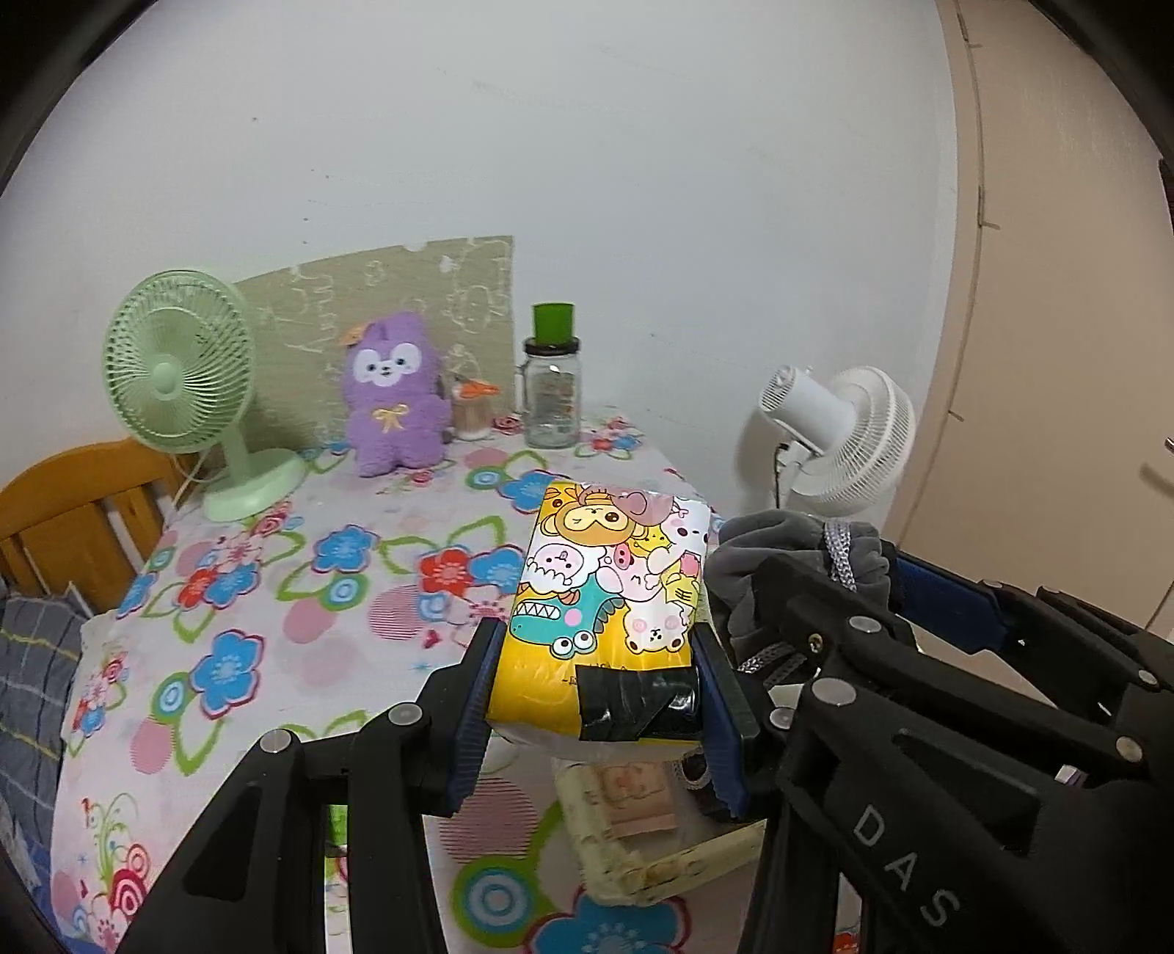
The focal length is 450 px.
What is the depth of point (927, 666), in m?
0.057
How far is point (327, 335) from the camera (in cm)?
54.2
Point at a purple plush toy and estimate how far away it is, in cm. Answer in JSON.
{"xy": [397, 422], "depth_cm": 51.9}
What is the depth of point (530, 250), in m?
0.577
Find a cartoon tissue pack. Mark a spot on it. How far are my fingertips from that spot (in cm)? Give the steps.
Where the fingertips would meet: pixel (590, 630), depth ≈ 13.1 cm
Cartoon tissue pack: pixel (609, 591), depth ≈ 11.3 cm
Forward = object depth − fingertip depth = 11.3 − 13.1 = -1.8 cm
Right of the fingertips ≈ 0.5 cm
Down from the fingertips ≈ -1.5 cm
Total distance = √(forward² + right² + down²) = √((-1.8)² + 0.5² + (-1.5)²) = 2.4 cm
